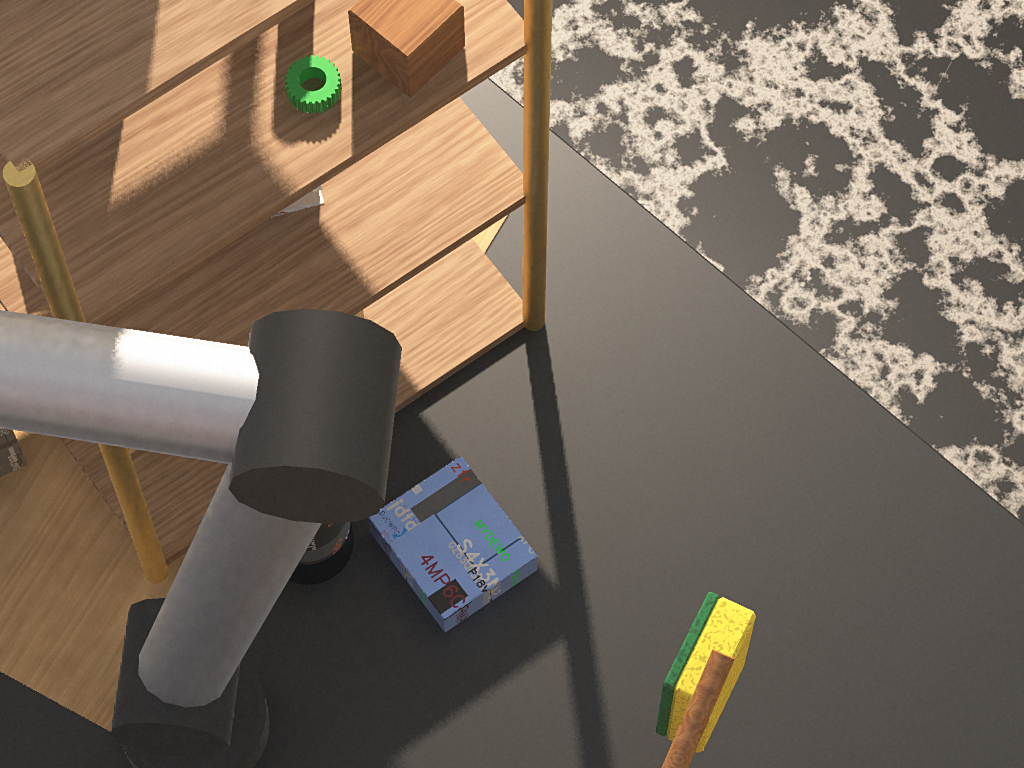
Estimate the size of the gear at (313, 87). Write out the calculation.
Physical size ≈ 3.3 cm
Edges: (313, 56), (313, 112)
Size in the image = 112 - 56 = 56 px
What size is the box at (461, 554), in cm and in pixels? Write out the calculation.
Physical size ≈ 9.2 cm
Edges: (412, 488), (494, 598)
Size in the image = sqrt((494 - 412)^2 + (598 - 488)^2) = 137 px
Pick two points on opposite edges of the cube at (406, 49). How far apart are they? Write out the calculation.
Physical size ≈ 6.2 cm
Edges: (352, 49), (462, 49)
Size in the image = 462 - 352 = 110 px
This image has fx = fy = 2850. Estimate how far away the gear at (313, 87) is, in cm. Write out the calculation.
Depth = focal length * physical size / size in the image = 2850 * 3.3 / 56 = 167.9 cm
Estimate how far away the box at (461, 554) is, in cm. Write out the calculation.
Depth = focal length * physical size / size in the image = 2850 * 9.2 / 137 = 191.4 cm
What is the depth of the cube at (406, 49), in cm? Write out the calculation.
Depth = focal length * physical size / size in the image = 2850 * 6.2 / 110 = 160.6 cm
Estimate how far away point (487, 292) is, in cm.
197.9
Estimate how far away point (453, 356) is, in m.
1.960
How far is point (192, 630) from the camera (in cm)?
159.9
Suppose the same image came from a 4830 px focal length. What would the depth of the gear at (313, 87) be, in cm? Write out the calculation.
Depth = focal length * physical size / size in the image = 4830 * 3.3 / 56 = 284.6 cm
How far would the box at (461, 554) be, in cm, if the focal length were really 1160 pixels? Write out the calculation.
Depth = focal length * physical size / size in the image = 1160 * 9.2 / 137 = 77.9 cm
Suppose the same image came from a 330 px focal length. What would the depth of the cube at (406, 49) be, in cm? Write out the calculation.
Depth = focal length * physical size / size in the image = 330 * 6.2 / 110 = 18.6 cm
